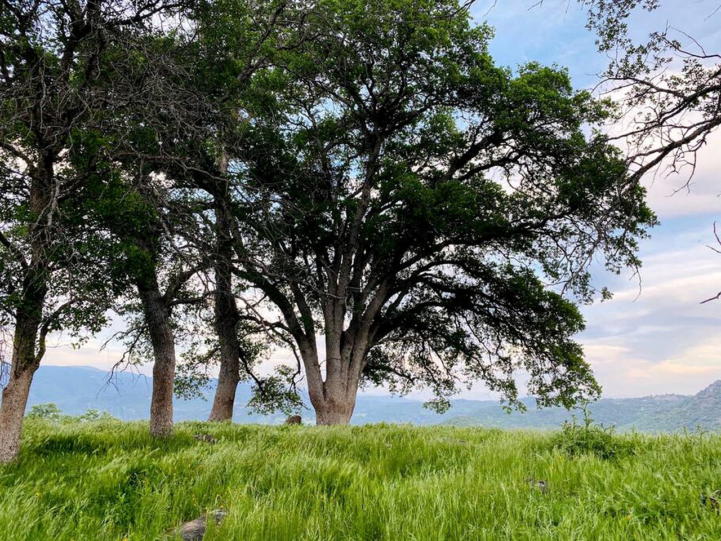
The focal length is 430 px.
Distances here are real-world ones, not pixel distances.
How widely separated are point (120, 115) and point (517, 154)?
612 inches

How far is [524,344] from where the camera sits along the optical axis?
1875 centimetres

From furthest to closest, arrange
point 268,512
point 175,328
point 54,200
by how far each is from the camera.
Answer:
point 175,328, point 54,200, point 268,512

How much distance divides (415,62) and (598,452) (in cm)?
1511

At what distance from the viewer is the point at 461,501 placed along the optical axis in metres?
4.10

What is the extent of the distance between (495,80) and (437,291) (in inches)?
359

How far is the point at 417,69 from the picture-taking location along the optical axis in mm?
16859

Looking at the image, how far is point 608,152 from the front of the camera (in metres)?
14.2

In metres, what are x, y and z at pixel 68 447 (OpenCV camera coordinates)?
(-5.44, 3.29, 8.02)

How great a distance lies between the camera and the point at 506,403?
65.9 ft

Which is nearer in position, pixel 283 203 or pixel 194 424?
pixel 283 203

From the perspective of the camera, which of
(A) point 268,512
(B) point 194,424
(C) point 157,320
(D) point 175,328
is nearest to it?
(A) point 268,512

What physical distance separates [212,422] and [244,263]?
573cm

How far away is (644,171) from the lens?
5.96 m

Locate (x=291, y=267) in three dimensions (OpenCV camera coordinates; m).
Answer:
(-1.85, -0.08, 11.55)

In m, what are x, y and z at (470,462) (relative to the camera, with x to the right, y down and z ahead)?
(1.54, 2.69, 6.03)

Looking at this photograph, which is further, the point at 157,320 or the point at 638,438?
the point at 157,320

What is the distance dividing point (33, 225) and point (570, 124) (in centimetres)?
1659

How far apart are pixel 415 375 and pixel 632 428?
1541 centimetres

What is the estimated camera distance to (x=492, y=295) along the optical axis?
61.8 feet

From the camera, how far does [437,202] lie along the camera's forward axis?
15609 millimetres

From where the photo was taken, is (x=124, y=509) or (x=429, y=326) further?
(x=429, y=326)

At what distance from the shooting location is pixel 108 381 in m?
7.86
